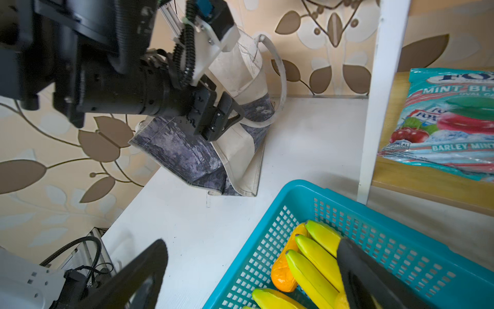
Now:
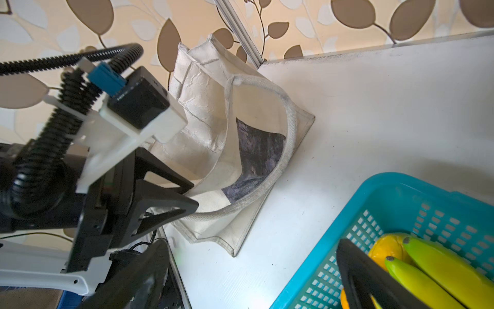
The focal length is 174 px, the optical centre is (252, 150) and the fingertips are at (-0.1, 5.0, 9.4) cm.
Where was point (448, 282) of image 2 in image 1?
[326, 244]
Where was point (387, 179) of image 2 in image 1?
[296, 183]
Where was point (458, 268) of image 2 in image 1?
[331, 234]
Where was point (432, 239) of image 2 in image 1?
[324, 222]
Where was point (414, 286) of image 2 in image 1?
[309, 249]
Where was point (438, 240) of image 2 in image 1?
[325, 222]
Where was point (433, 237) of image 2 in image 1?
[324, 220]
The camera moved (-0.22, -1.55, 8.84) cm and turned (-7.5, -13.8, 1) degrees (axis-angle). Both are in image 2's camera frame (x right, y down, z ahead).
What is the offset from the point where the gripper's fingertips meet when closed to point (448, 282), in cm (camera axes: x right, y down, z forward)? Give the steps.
In image 1: (326, 244)
Lens distortion: small
With the camera's turn undone = (326, 244) rotated by (7.5, 13.8, -1) degrees = (377, 226)
Disparity in x = 377 - 448 = -71 px
Pixels from centre = 377 - 252 = 125 px
Depth = (focal length * move right - pixels from centre * move ahead) / disparity = (174 * (-0.22) - 125 * 8.84) / (-71) = (-38.28 - 1105) / (-71) = -1143.28 / (-71) = 16.1 cm
Right of the camera ~ 18.2 cm
Down from the camera ~ 11.5 cm
Offset = (right, down, depth) - fingertips = (18.2, 11.5, 16.1) - (-0.1, 5.0, 9.4) = (18.3, 6.5, 6.7) cm
Between the fingers? no
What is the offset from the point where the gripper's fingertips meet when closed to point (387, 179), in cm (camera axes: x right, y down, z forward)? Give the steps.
In image 1: (296, 183)
Lens distortion: small
With the camera's turn undone = (296, 183) rotated by (7.5, 13.8, -1) degrees = (344, 161)
Disparity in x = 344 - 387 = -43 px
Pixels from centre = 344 - 252 = 92 px
Depth = (focal length * move right - pixels from centre * move ahead) / disparity = (174 * (-0.22) - 92 * 8.84) / (-43) = (-38.28 - 813.28) / (-43) = -851.56 / (-43) = 19.8 cm
Right of the camera = (x - centre x) * depth / focal length = (387 - 252) * 19.8 / 174 = 15.4 cm
Down from the camera = (y - centre y) * depth / focal length = (179 - 150) * 19.8 / 174 = 3.3 cm
Offset = (right, down, depth) - fingertips = (15.4, 3.3, 19.8) - (-0.1, 5.0, 9.4) = (15.5, -1.7, 10.4) cm
Between the fingers? no
